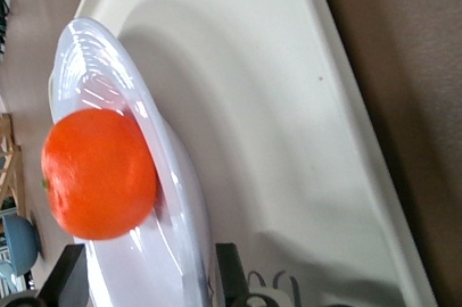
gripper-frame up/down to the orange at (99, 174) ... up by 1.6 centimetres
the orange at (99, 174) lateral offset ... left by 3.0 centimetres
